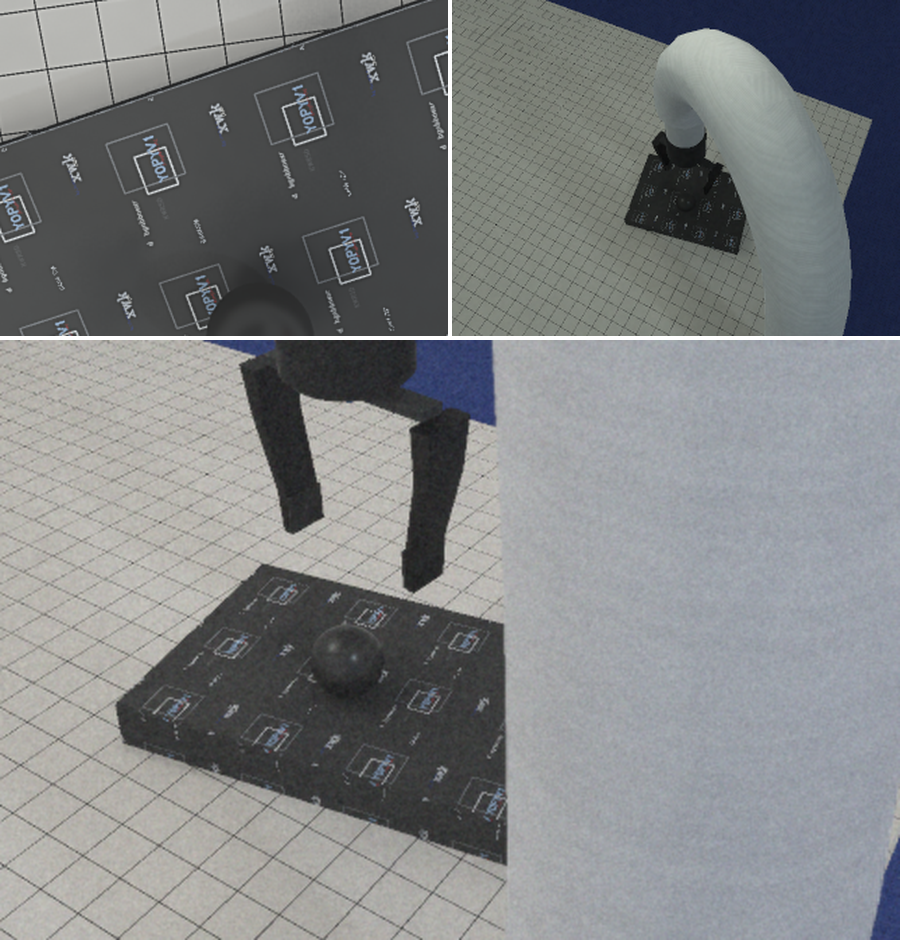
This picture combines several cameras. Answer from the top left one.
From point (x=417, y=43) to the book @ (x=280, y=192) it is 77 millimeters.
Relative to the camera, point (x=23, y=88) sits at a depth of 227 millimeters.
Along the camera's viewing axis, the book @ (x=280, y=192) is 209 millimeters out.
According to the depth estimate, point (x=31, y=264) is 217 millimeters from the camera.
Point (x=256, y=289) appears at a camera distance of 197 millimeters.
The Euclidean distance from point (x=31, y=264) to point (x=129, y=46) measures 97 millimeters.
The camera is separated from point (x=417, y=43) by 194 millimeters.
